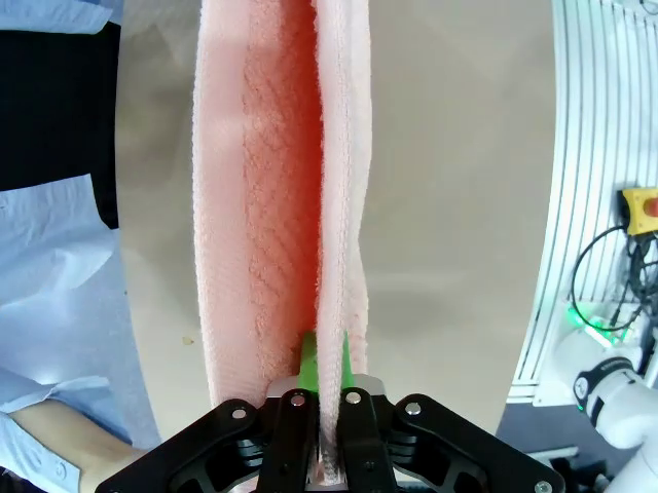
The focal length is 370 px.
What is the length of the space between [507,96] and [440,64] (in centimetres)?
9.2

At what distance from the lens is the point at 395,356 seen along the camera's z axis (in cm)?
50.1

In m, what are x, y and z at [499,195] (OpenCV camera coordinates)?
(0.214, -0.071, 0.428)

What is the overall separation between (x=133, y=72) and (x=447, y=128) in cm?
42.9

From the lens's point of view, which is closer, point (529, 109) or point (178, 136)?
point (529, 109)

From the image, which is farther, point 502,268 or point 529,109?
point 502,268

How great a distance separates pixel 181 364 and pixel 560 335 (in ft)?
2.279

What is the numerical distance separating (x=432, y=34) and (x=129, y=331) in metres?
0.618

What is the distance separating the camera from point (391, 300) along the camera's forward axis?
0.479 m

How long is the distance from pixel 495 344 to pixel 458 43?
1.326 ft

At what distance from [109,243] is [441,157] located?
452 millimetres

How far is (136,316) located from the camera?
530mm

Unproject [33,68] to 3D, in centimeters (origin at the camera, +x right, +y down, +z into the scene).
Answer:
(-34.7, -21.8, 29.9)

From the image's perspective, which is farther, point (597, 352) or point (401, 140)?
point (597, 352)

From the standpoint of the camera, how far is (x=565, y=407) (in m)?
1.571

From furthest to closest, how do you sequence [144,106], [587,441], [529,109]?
[587,441] > [144,106] > [529,109]

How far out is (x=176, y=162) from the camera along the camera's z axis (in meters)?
0.458

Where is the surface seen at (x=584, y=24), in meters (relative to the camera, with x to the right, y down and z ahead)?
(0.463, -0.412, 0.461)

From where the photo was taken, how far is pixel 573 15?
0.460 metres

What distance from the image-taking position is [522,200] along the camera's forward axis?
0.426 m

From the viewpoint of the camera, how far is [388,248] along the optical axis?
1.512 ft

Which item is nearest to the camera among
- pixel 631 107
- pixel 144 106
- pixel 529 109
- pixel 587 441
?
pixel 529 109

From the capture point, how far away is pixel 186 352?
0.536 metres
